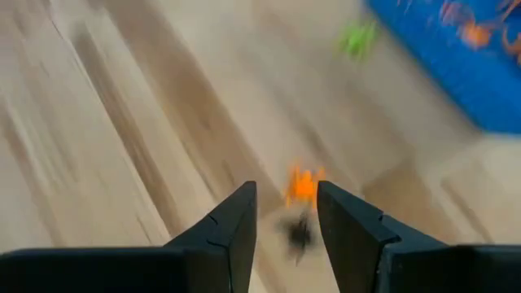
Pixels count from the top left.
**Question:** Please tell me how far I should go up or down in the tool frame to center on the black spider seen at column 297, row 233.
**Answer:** The up/down move of the end effector in its own frame that lines it up with the black spider seen at column 297, row 233 is 2.4 inches down.

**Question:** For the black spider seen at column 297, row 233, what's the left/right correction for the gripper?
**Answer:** Roughly 0.4 inches right.

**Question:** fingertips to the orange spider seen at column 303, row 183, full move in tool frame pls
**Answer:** Move 0.6 inches right, 1.2 inches down and 2.6 inches forward.

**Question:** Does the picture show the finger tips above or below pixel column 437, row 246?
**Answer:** In the picture, the finger tips are above pixel column 437, row 246.

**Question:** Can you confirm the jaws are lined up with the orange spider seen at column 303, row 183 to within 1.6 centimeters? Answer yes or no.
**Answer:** No

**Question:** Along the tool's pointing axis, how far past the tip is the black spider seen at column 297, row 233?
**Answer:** The black spider seen at column 297, row 233 is 2.0 inches ahead.

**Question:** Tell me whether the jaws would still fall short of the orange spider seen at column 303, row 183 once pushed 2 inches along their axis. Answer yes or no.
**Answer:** Yes

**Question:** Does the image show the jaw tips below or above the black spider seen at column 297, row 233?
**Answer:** The jaw tips appear above the black spider seen at column 297, row 233 in the image.

